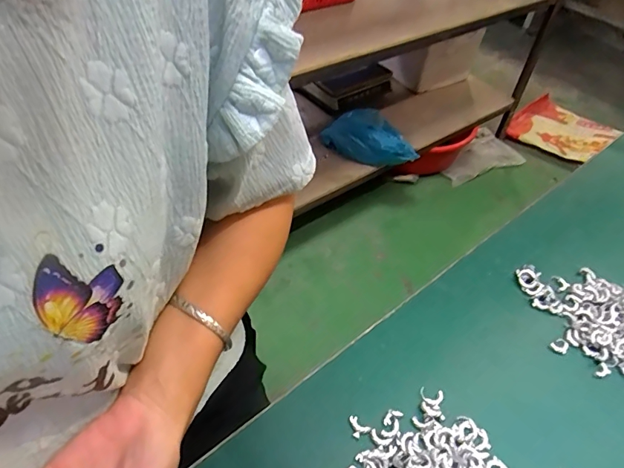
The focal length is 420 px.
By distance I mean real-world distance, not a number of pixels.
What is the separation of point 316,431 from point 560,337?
205mm

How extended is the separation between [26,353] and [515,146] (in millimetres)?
1747

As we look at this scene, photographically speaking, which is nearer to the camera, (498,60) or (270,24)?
(270,24)

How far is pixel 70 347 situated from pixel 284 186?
0.657 feet

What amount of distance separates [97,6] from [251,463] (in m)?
0.25

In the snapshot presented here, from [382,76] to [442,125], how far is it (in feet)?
0.94

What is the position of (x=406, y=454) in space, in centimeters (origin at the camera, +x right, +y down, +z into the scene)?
(5.9, 13.7, 26.3)

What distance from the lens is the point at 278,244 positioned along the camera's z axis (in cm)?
36.2

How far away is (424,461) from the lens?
10.18 inches

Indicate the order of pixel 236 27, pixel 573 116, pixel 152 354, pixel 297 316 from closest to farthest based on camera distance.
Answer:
pixel 236 27
pixel 152 354
pixel 297 316
pixel 573 116

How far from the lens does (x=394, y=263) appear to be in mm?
1265

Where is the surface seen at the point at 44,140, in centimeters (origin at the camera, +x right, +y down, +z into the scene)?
(-10.6, -3.7, 16.8)

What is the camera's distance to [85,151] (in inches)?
7.02

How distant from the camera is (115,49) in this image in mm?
181

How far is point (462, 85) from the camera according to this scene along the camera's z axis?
5.170 ft

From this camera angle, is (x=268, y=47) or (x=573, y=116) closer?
(x=268, y=47)

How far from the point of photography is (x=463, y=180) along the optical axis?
5.059 ft

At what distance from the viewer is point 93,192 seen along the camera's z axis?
0.18m

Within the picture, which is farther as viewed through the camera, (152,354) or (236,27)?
(152,354)

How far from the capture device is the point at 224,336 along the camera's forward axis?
12.91 inches

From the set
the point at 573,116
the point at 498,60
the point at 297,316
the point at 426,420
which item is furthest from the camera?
the point at 498,60

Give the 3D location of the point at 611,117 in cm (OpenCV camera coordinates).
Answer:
(114.3, -44.3, 161.7)

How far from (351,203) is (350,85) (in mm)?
413
